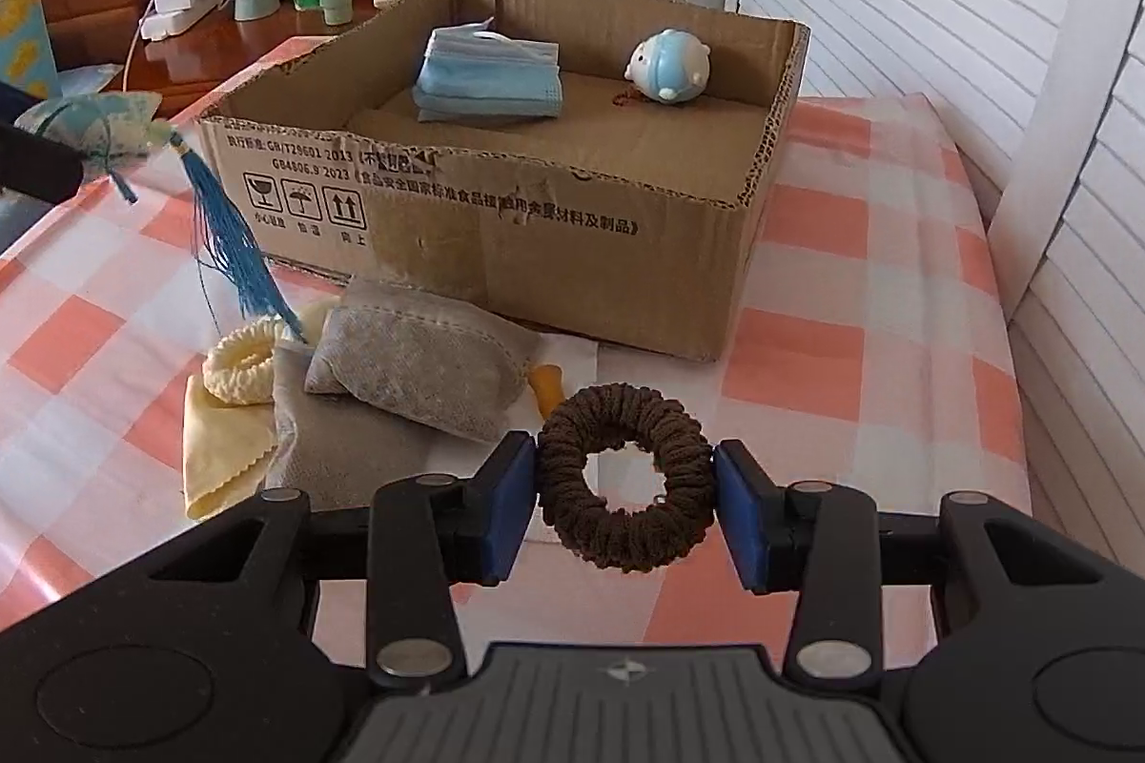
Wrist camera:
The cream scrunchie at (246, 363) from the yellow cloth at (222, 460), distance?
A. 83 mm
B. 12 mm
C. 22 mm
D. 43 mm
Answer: D
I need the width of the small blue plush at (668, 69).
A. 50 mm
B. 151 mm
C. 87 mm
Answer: A
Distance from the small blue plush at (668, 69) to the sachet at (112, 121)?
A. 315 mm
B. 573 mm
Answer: A
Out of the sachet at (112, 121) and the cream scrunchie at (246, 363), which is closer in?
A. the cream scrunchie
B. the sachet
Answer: B
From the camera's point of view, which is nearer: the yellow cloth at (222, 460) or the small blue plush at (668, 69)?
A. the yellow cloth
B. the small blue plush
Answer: A
